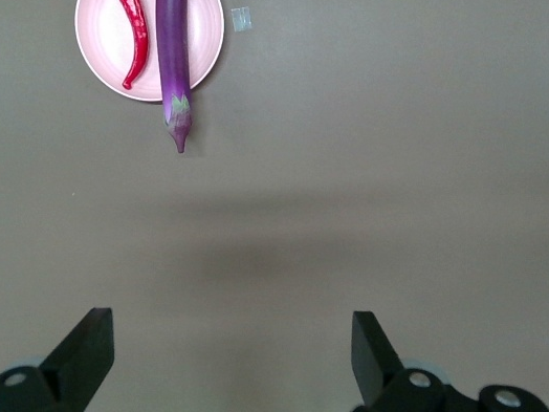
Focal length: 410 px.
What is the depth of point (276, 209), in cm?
58.9
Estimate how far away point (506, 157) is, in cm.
56.7
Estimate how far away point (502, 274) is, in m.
0.592
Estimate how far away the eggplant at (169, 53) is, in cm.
52.3
